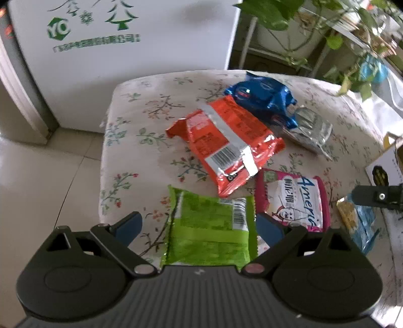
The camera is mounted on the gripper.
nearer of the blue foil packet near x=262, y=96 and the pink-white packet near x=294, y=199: The pink-white packet
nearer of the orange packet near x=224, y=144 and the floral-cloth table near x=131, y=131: The orange packet
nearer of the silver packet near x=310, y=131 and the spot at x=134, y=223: The spot at x=134, y=223
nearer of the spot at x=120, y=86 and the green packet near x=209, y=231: The green packet near x=209, y=231
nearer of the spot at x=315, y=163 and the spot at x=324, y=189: The spot at x=324, y=189
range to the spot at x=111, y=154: 19.3 centimeters
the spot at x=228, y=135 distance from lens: 17.9 centimeters
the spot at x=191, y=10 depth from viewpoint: 20.2 centimeters
